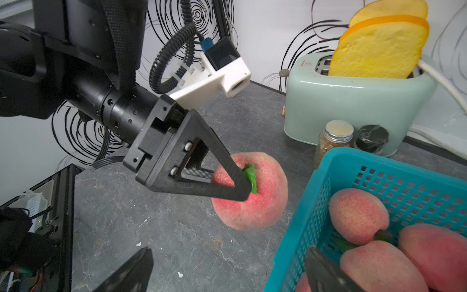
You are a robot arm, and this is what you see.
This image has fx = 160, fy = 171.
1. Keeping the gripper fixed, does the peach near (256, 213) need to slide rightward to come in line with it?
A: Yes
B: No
B: No
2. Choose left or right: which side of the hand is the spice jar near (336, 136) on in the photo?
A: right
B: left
A: right
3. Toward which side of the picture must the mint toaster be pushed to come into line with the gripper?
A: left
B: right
A: left
